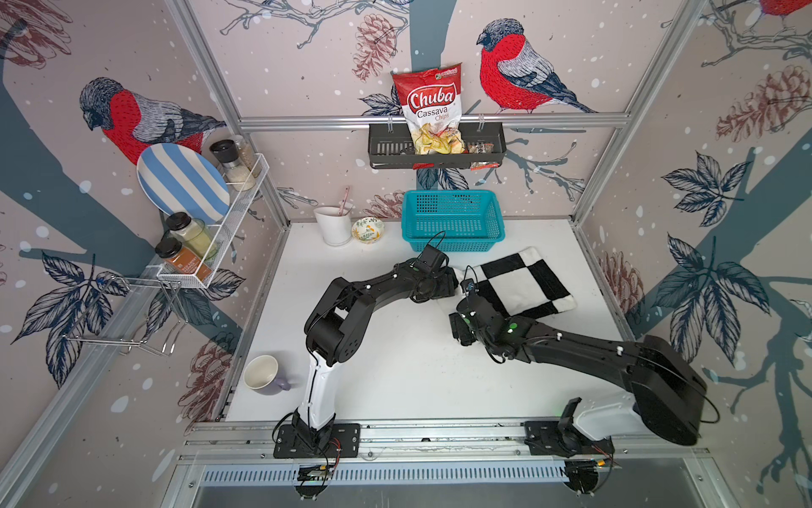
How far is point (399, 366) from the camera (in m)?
0.870
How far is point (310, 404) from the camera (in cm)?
61.0
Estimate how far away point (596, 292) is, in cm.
102.5
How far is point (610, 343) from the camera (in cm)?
49.8
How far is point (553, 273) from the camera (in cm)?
104.0
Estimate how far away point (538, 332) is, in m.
0.582
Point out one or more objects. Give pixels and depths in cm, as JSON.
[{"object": "purple white cup", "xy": [264, 368], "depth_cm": 77.8}, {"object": "small floral ceramic bowl", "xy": [368, 230], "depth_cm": 119.3}, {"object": "white mug with straw", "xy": [334, 221], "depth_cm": 106.2}]
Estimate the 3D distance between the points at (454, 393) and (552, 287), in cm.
47.0
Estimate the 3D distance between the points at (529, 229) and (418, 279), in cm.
67.5
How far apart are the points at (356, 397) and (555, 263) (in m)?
0.787
